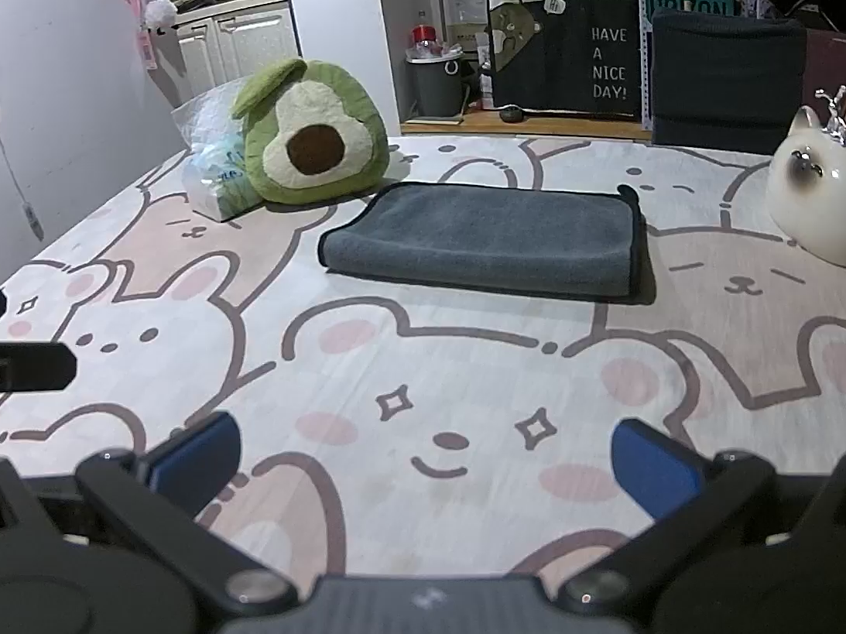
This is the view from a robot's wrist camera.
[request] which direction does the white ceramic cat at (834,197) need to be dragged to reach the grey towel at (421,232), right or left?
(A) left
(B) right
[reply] (A) left
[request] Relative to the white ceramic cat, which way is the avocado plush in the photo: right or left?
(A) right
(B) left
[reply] (B) left
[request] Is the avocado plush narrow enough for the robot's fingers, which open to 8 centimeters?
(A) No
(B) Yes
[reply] (A) No
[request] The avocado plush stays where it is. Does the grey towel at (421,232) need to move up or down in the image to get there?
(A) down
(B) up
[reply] (B) up
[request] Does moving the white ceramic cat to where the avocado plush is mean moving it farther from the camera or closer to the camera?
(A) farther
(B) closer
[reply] (A) farther
